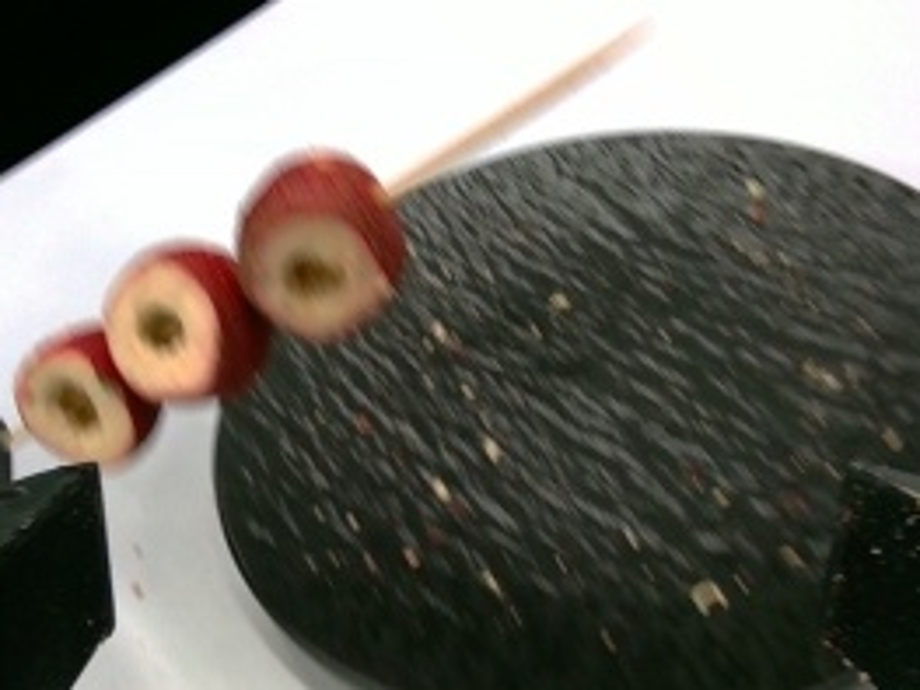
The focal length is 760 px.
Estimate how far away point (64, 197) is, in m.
0.413
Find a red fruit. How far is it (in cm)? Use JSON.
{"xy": [320, 236], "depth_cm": 13.0}
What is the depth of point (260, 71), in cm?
44.7
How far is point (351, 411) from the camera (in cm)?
22.9
